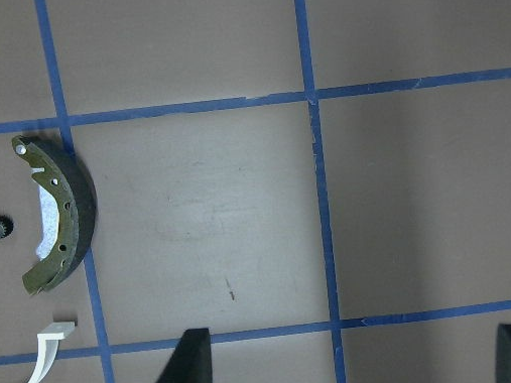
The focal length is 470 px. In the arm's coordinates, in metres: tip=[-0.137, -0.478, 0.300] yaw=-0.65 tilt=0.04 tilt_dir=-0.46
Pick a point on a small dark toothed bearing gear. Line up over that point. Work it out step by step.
Small dark toothed bearing gear: pixel (1, 226)
Where the gripper would land: (318, 192)
Gap right in the picture ≈ -0.310 m
Gap up in the picture ≈ -0.025 m
Picture right, in the arm's axes = (cos(yaw), sin(yaw)) = (cos(-0.65), sin(-0.65)) = (0.796, -0.605)
Picture up, in the arm's axes = (-sin(yaw), cos(yaw)) = (0.605, 0.796)
Move = gap right × picture right + gap up × picture up = -0.310 × (0.796, -0.605) + (-0.025) × (0.605, 0.796) = (-0.262, 0.168) m
New position = tip + move = (-0.137, -0.478) + (-0.262, 0.168) = (-0.399, -0.310) m
Distance to move = √((-0.262)² + 0.168²) = 0.311 m
Lined up to begin with (within 0.02 m)? 0.311 ≥ 0.02, so no
